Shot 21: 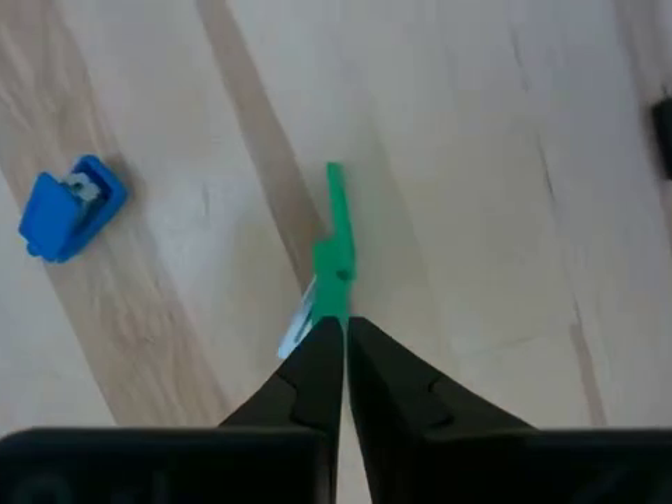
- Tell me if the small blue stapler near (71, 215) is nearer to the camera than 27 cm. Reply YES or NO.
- YES
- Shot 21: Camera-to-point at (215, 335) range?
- 16.8 cm from the camera.
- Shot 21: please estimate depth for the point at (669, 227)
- 15.7 cm or so.
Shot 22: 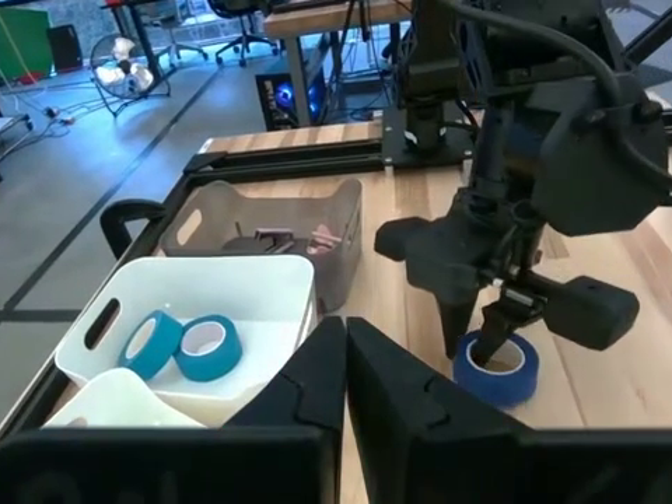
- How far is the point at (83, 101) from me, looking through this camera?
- About 404.1 cm.
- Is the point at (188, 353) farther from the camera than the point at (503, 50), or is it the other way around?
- That would be the point at (188, 353).
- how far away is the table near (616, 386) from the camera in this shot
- Maybe 35.6 cm.
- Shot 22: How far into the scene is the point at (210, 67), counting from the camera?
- Estimated at 450.3 cm.
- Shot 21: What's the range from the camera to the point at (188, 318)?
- The camera is 16.7 cm from the point at (188, 318).
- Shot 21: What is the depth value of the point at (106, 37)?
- Around 15.0 cm.
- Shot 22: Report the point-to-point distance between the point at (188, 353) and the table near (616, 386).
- Around 34.4 cm, point to point.
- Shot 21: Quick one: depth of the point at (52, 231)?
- Somewhere near 14.1 cm.
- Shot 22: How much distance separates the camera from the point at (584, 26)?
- It's roughly 27.3 cm from the lens.
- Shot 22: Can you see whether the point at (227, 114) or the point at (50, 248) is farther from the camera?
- That would be the point at (227, 114).
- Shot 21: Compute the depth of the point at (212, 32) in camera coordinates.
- Close to 14.9 cm.
